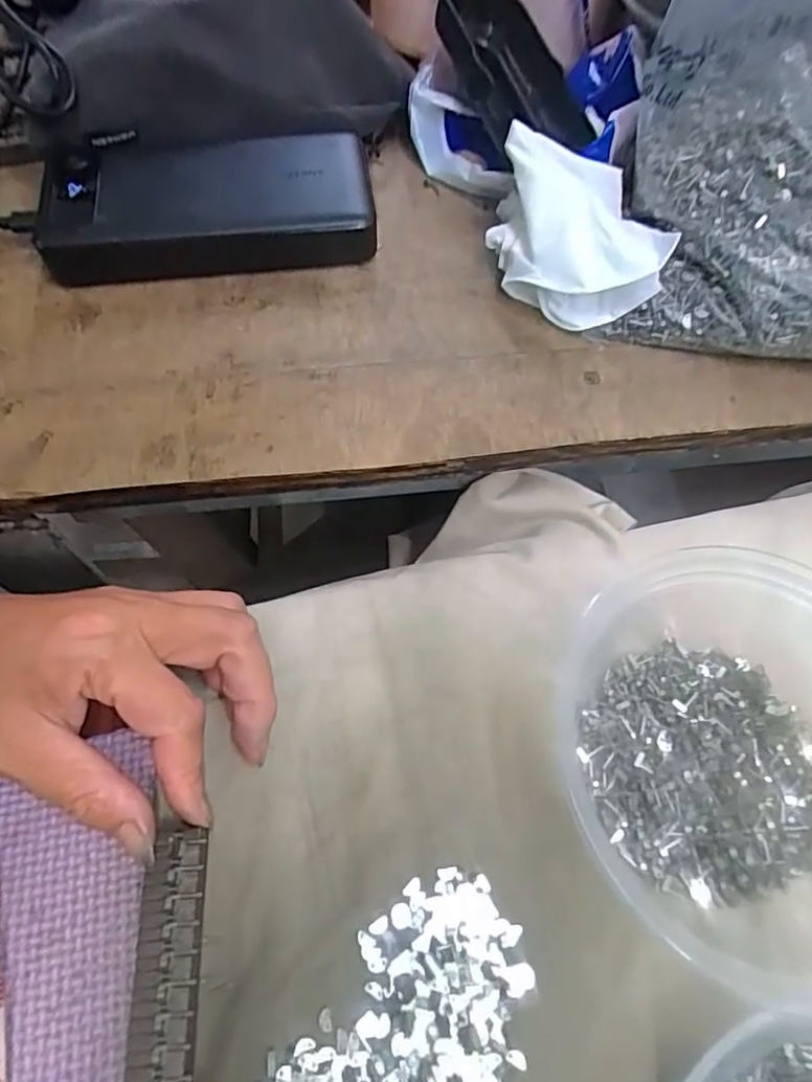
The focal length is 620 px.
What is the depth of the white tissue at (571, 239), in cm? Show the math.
Edges: (496, 212), (661, 287)
Physical size ~ 8.3 cm
Size in the image = sqrt((661 - 496)**2 + (287 - 212)**2) = 181 px
Depth = focal length * physical size / size in the image = 620 * 8.3 / 181 = 28.4 cm
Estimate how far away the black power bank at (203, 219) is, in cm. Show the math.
Edges: (36, 221), (373, 195)
Physical size ~ 16.9 cm
Size in the image = sqrt((373 - 36)**2 + (221 - 195)**2) = 338 px
Depth = focal length * physical size / size in the image = 620 * 16.9 / 338 = 31.0 cm
